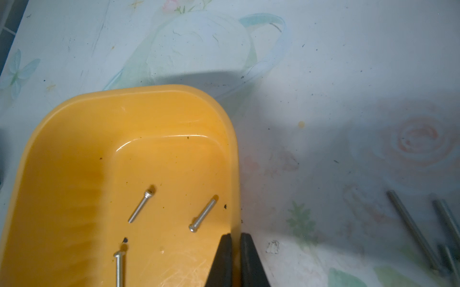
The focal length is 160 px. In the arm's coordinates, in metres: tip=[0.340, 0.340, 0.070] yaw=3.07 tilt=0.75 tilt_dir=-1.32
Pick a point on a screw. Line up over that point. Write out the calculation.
Screw: pixel (194, 226)
Spot straight below the gripper: (250, 222)
Error right in the image ≈ -0.048 m
Error up in the image ≈ -0.002 m
Image right, in the arm's axes = (cos(yaw), sin(yaw)) = (cos(3.07), sin(3.07)) = (-0.997, 0.072)
Image up, in the arm's axes = (-sin(yaw), cos(yaw)) = (-0.072, -0.997)
Move = error right * image right + error up * image up = -0.048 * (-0.997, 0.072) + (-0.002) * (-0.072, -0.997) = (0.048, -0.001) m
Target = tip + move = (0.340, 0.340) + (0.048, -0.001) = (0.388, 0.339) m
Distance to move = sqrt(0.048^2 + (-0.001)^2) = 0.048 m
Lined up already (within 0.02 m)? 0.048 >= 0.02, so no
